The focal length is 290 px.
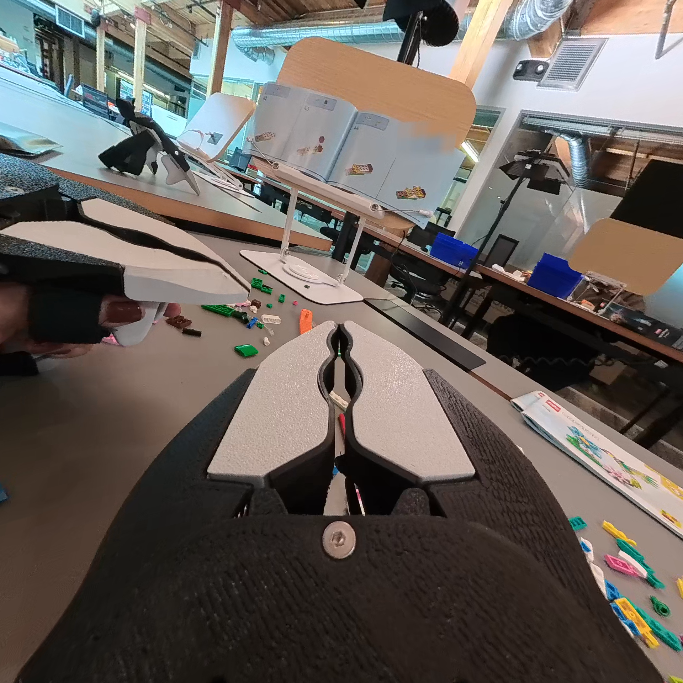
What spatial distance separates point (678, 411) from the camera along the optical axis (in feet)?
4.454

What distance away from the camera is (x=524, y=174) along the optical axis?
1388mm

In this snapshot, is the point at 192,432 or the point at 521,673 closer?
the point at 521,673

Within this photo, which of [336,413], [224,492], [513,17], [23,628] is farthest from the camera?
[513,17]

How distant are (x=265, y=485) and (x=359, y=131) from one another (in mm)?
549

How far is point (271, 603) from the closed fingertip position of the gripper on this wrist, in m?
0.112

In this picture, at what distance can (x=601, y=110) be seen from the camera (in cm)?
277.8

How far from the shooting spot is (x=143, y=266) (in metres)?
0.125

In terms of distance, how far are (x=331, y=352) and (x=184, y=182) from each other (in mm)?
904

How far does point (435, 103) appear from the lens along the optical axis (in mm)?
447

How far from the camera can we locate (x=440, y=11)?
5.084 feet

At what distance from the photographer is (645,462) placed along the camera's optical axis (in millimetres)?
402

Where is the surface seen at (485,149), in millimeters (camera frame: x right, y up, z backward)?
(1743, 2324, -3470)

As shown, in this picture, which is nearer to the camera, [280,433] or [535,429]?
[280,433]

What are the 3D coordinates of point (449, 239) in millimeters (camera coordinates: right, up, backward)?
(731, 688, -1941)

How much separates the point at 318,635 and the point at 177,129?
6823 mm

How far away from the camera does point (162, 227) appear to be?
15.7cm

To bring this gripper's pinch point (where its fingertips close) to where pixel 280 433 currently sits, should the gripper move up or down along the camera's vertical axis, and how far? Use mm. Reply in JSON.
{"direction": "down", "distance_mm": 33}

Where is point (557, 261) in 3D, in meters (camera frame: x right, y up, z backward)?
(1.111, 0.413, -1.475)

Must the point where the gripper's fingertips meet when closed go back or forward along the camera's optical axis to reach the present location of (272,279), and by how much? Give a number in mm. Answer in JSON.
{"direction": "forward", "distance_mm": 357}

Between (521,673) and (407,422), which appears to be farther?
(407,422)

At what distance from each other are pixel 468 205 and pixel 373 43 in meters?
2.488

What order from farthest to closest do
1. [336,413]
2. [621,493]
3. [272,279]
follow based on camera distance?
[272,279] → [621,493] → [336,413]

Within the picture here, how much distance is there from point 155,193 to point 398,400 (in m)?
0.619

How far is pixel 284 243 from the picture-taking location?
23.07 inches

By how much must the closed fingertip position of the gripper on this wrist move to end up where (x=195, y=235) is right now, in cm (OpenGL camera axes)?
(-28.4, 19.6, -41.2)

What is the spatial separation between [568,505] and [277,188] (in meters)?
3.267
